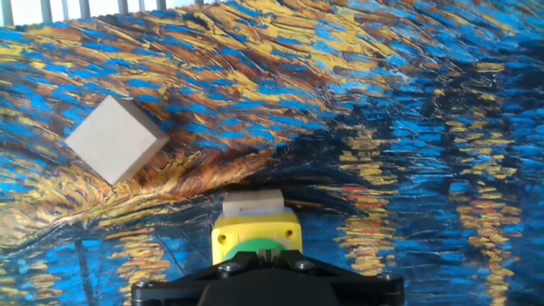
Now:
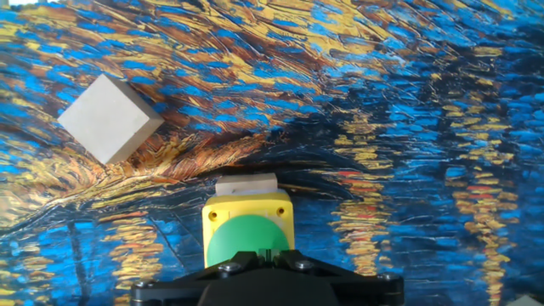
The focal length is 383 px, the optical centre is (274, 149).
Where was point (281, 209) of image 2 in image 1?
[290, 231]
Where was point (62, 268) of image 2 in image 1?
[69, 285]
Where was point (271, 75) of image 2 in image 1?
[276, 92]
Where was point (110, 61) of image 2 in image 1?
[116, 80]
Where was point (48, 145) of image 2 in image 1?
[55, 164]
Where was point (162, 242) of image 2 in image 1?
[169, 259]
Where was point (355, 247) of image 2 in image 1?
[361, 262]
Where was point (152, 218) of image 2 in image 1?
[159, 234]
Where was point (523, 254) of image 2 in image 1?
[526, 268]
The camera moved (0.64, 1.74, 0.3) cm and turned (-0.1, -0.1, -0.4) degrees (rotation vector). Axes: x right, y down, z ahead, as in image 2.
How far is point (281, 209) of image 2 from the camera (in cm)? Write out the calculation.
Same point in image 1: (290, 231)
Lens distortion: small
Corrected for the turn = (290, 231) rotated by (0.1, 0.1, 0.4) degrees = (290, 230)
Disparity in y = 230 − 209 = 21 px
Pixels from centre = 230 − 149 = 81 px
Depth = (focal length × move down − pixels from centre × move ahead) / disparity = (383 × 1.74 − 81 × 0.3) / 21 = (666.42 − 24.3) / 21 = 642.12 / 21 = 30.6 cm
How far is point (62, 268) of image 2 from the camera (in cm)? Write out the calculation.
Same point in image 1: (69, 285)
Lens distortion: small
Corrected for the turn = (69, 285) rotated by (0.1, 0.1, 0.4) degrees = (69, 283)
Disparity in y = 283 − 268 = 15 px
Pixels from centre = 283 − 149 = 134 px
Depth = (focal length × move down − pixels from centre × move ahead) / disparity = (383 × 1.74 − 134 × 0.3) / 15 = (666.42 − 40.2) / 15 = 626.22 / 15 = 41.7 cm
